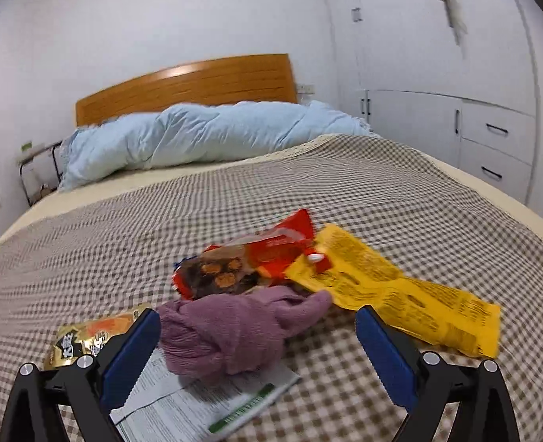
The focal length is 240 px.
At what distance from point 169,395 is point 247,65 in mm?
1976

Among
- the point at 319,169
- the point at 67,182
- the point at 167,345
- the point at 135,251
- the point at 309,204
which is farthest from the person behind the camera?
the point at 67,182

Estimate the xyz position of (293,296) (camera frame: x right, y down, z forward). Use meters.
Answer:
(0.017, 0.059, 0.185)

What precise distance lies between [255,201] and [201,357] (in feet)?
1.09

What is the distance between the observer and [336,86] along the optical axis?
1.88 metres

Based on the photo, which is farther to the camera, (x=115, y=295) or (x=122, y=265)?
(x=122, y=265)

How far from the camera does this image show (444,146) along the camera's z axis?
100.7 centimetres

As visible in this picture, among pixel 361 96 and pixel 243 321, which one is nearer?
pixel 243 321

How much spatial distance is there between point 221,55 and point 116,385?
2.05 m

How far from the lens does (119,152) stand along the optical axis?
84.5cm

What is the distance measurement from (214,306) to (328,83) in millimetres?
2197

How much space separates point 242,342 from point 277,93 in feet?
6.31

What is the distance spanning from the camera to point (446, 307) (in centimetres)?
16.6

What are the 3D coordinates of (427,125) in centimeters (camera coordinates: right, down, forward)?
(87.3, -54.3, 107.8)

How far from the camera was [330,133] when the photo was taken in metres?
0.75

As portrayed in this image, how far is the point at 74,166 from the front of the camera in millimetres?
903

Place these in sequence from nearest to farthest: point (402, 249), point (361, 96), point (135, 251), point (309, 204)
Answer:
point (402, 249), point (135, 251), point (309, 204), point (361, 96)

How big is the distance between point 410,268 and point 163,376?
276 mm

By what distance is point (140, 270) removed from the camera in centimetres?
28.5

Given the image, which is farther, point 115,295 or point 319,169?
point 319,169

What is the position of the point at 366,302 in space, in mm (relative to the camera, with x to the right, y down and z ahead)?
(79, 66, 184)

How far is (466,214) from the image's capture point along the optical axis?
323 millimetres

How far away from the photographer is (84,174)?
87.7cm
